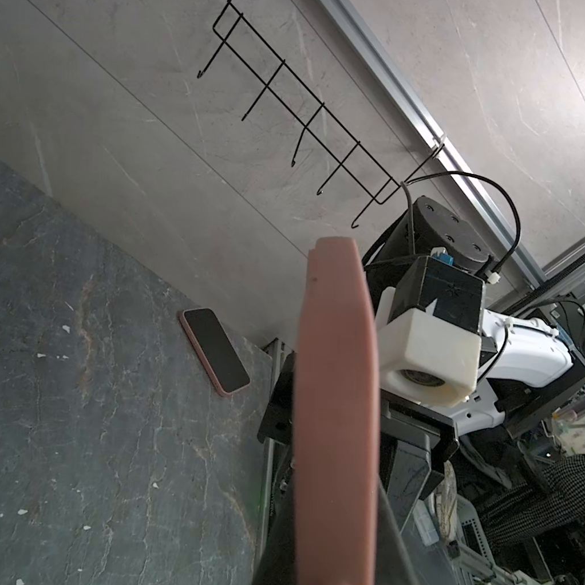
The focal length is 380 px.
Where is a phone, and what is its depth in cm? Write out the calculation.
Position in the image: (220, 359)
Endpoints: (193, 309), (237, 391)
Apparent span = √((237 - 193)² + (391 - 309)²) = 93 px
Actual span ≈ 14.9 cm
Depth = focal length × actual span / apparent span = 380 × 14.9 / 93 = 60.9 cm
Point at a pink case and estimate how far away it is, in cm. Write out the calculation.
Position in the image: (334, 438)
Endpoints: (292, 437), (379, 437)
Apparent span = 379 - 292 = 87 px
Actual span ≈ 1.3 cm
Depth = focal length × actual span / apparent span = 380 × 1.3 / 87 = 5.7 cm
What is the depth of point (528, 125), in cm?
62.5
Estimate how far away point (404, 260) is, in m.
0.232
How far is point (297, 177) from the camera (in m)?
0.646
